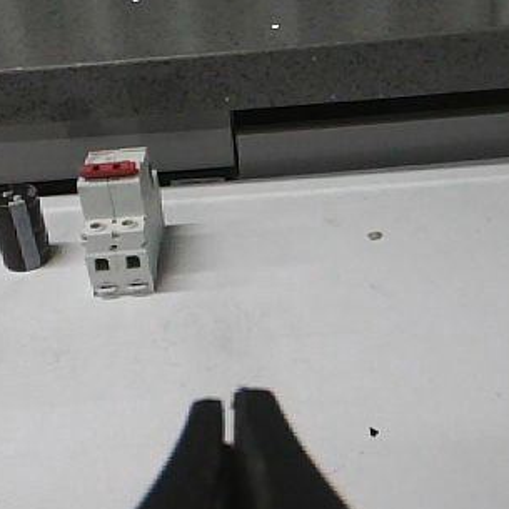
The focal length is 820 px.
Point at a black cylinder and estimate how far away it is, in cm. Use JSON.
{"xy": [14, 204], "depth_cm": 48.1}
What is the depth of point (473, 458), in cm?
33.7
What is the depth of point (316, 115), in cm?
57.9
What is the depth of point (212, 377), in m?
0.397
